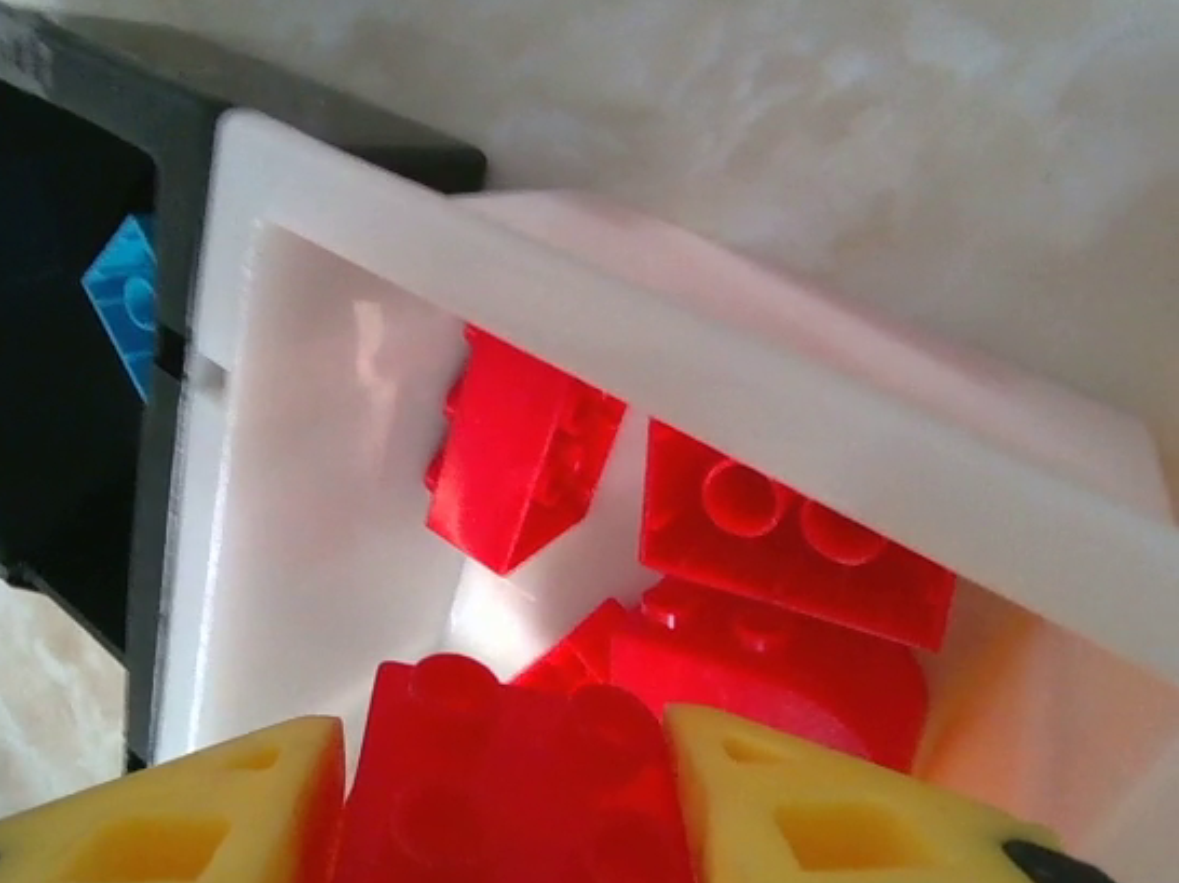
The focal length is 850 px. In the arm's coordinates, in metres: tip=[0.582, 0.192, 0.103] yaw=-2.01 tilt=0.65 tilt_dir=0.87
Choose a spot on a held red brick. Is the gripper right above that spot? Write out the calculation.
Held red brick: pixel (512, 823)
Where the gripper would land: (683, 585)
Error right in the image ≈ 0.012 m, after correcting for the viewing angle (in raw pixels, the point is left of the landing spot)
Error up in the image ≈ 0.006 m, after correcting for the viewing angle (in raw pixels, the point is below the landing spot)
Image right, in the arm's axes = (cos(yaw), sin(yaw)) = (cos(-2.01), sin(-2.01)) = (-0.425, -0.905)
Image up, in the arm's axes = (-sin(yaw), cos(yaw)) = (0.905, -0.425)
Move = error right × image right + error up × image up = 0.012 × (-0.425, -0.905) + 0.006 × (0.905, -0.425) = (0.000, -0.013) m
Target = tip + move = (0.582, 0.192) + (0.000, -0.013) = (0.582, 0.179) m
Distance to move = √(0.000² + (-0.013)²) = 0.013 m
Lined up (within 0.02 m)? 0.013 < 0.02, so yes
